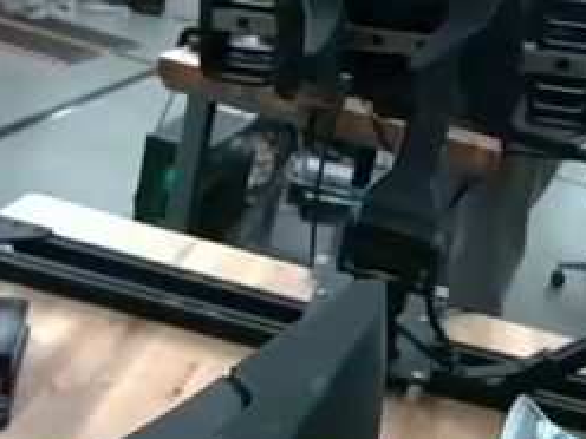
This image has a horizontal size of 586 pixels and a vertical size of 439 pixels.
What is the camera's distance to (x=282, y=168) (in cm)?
276.4

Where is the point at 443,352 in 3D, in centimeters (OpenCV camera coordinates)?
(13.9, 12.4, 70.3)

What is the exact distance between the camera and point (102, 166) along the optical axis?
3388 millimetres

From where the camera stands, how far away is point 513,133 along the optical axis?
0.34 meters

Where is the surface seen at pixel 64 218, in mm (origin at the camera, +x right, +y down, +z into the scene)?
(-231, -3, 866)

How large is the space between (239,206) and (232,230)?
97 millimetres

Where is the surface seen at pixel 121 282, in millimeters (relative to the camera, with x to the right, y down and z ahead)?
(-153, 57, 761)

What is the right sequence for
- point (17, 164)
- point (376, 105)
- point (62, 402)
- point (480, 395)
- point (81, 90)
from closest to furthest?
point (376, 105), point (62, 402), point (480, 395), point (17, 164), point (81, 90)

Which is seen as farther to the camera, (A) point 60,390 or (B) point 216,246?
(B) point 216,246

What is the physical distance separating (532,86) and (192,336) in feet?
1.52

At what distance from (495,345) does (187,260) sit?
1.086 feet

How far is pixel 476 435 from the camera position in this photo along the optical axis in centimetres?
65.2

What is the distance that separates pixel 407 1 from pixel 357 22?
2.5cm

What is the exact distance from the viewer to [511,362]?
70.7 centimetres

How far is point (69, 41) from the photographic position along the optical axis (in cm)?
507.6

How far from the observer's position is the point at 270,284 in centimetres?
81.9

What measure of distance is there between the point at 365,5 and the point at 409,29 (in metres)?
0.02

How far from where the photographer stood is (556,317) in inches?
109.21

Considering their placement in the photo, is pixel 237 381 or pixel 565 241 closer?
pixel 237 381

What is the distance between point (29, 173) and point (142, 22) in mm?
2745

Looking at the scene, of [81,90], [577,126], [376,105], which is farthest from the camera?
[81,90]

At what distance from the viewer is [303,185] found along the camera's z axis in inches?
111.94

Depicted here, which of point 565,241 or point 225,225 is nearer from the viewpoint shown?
point 225,225
